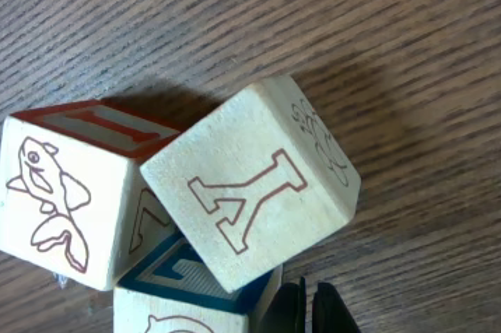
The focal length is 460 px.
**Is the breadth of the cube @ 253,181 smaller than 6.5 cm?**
yes

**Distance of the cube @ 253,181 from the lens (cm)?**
8

